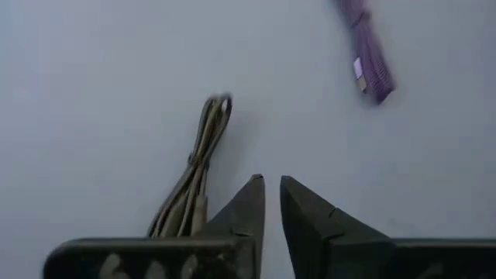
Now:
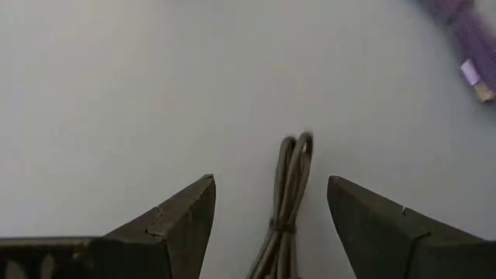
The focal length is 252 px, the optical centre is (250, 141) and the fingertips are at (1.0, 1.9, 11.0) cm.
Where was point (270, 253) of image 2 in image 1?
[185, 182]
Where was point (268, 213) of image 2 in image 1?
[188, 151]
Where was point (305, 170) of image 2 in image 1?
[222, 122]
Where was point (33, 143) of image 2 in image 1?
out of view
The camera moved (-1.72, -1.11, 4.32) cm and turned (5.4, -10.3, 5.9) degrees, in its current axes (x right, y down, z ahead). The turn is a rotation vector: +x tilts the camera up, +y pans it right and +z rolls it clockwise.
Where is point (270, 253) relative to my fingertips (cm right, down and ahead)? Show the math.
Match in image 1: (185, 182)
Lens distortion: small
Corrected for the turn = (185, 182) rotated by (-5.4, 10.3, -5.9) degrees = (236, 209)
Parallax in y = 209 - 253 = -44 px
Pixels from centre = 209 - 141 = 68 px
Depth = (focal length · move down - pixels from centre · move ahead) / parallax = (252 · (-1.11) - 68 · 4.32) / (-44) = (-279.72 - 293.76) / (-44) = -573.48 / (-44) = 13.0 cm
Right of the camera = (x - centre x) · depth / focal length = (270 - 250) · 13.0 / 252 = 1.0 cm
Down from the camera = (y - centre y) · depth / focal length = (253 - 141) · 13.0 / 252 = 5.8 cm
From the fingertips = (right, down, depth) - fingertips = (1.0, 5.8, 13.0) - (1.0, 1.9, 11.0) = (0.0, 3.9, 2.0) cm
Between the fingers? no
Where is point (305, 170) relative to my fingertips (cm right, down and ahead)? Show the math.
Match in image 1: (222, 122)
Lens distortion: small
Corrected for the turn = (222, 122) rotated by (-5.4, 10.3, -5.9) degrees = (267, 146)
Parallax in x = 267 - 305 = -38 px
Pixels from centre = 267 - 250 = 17 px
Depth = (focal length · move right - pixels from centre · move ahead) / parallax = (252 · (-1.72) - 17 · 4.32) / (-38) = (-433.44 - 73.44) / (-38) = -506.88 / (-38) = 13.3 cm
Right of the camera = (x - centre x) · depth / focal length = (305 - 250) · 13.3 / 252 = 2.9 cm
Down from the camera = (y - centre y) · depth / focal length = (170 - 141) · 13.3 / 252 = 1.5 cm
From the fingertips = (right, down, depth) - fingertips = (2.9, 1.5, 13.3) - (1.0, 1.9, 11.0) = (1.9, -0.4, 2.3) cm
Between the fingers? no
